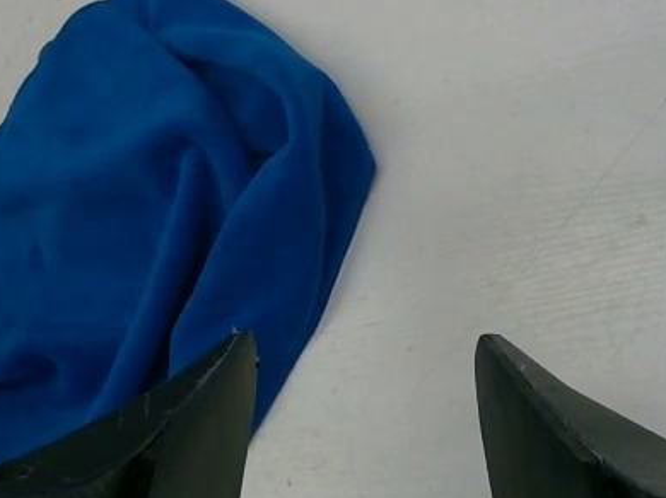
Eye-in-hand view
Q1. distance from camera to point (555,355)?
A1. 260 mm

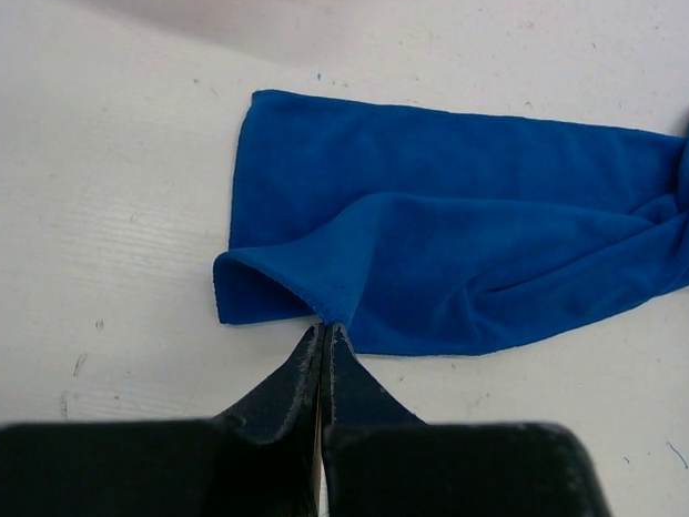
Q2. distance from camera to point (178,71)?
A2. 265 mm

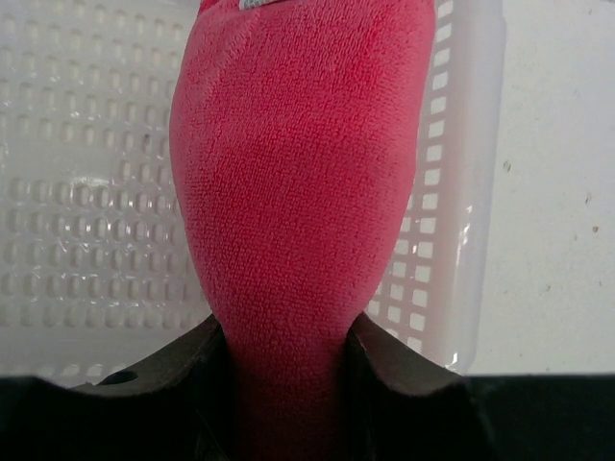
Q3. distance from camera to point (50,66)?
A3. 186 mm

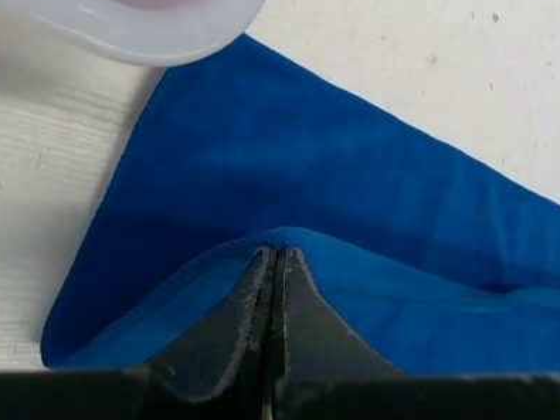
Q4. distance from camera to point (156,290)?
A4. 250 mm

